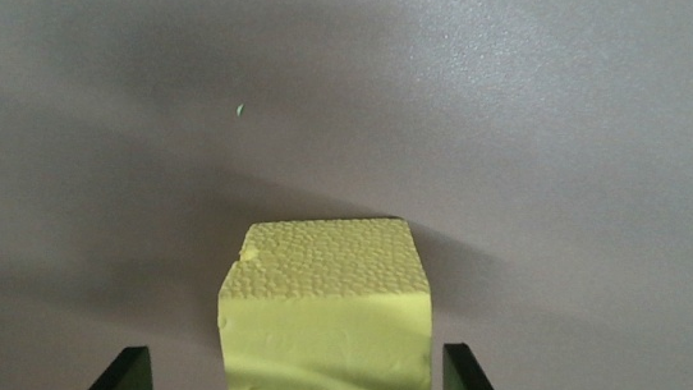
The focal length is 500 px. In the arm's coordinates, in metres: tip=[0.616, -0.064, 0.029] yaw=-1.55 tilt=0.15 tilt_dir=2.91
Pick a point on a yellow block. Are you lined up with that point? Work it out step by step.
Yellow block: pixel (324, 354)
Going straight down, the gripper lands at: (297, 350)
Offset right in the picture ≈ 0.010 m
Offset up in the picture ≈ 0.017 m
Picture right, in the arm's axes = (cos(yaw), sin(yaw)) = (cos(-1.55), sin(-1.55)) = (0.021, -1.000)
Picture up, in the arm's axes = (-sin(yaw), cos(yaw)) = (1.000, 0.021)
Move = offset right · picture right + offset up · picture up = 0.010 · (0.021, -1.000) + 0.017 · (1.000, 0.021) = (0.017, -0.010) m
Target = tip + move = (0.616, -0.064) + (0.017, -0.010) = (0.633, -0.074) m
Distance to move = √(0.017² + (-0.010)²) = 0.01972 m
Lined up (within 0.02 m)? 0.01972 < 0.02, so yes
